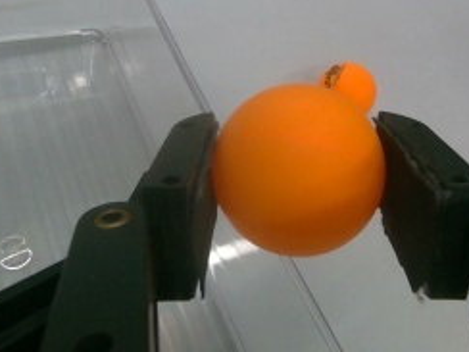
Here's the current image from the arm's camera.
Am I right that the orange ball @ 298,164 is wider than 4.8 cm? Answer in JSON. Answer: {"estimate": false}
